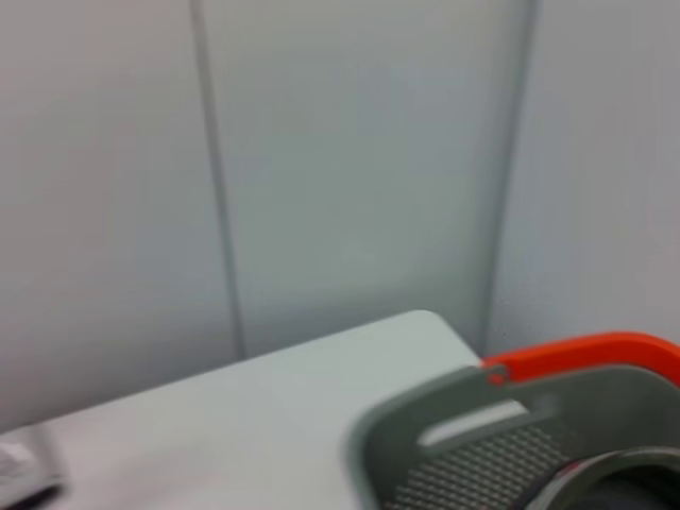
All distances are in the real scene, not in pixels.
1. Please compute the straight-line distance between the spot at pixel [406, 223] and the spot at pixel [102, 242].
339 mm
2. Please compute the straight-line distance between the spot at pixel [222, 94] and the spot at pixel [231, 105].
14 mm
3. Please compute the straight-line distance between the spot at pixel [232, 288] and the spot at pixel [627, 209].
418 mm
4. Depth to the spot at pixel [627, 209], please.
587 mm
5. What is the depth value of the spot at pixel [222, 94]?
608 mm
6. For this photo, is the spot at pixel [370, 461] or the spot at pixel [232, 288] closer to the camera?
The spot at pixel [370, 461]
